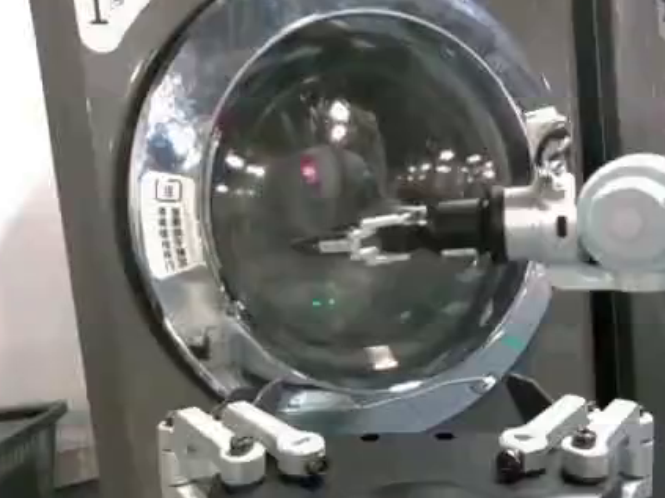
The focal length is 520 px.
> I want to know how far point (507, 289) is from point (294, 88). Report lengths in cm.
36.3cm or so.
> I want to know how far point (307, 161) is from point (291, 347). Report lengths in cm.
22.0cm or so.
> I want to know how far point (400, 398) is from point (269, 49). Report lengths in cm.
41.4cm or so.
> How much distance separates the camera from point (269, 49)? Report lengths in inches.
Roughly 22.5in from the viewpoint.
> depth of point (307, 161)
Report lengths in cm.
The depth is 62.2cm.
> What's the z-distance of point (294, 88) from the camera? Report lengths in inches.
It's 24.3in away.
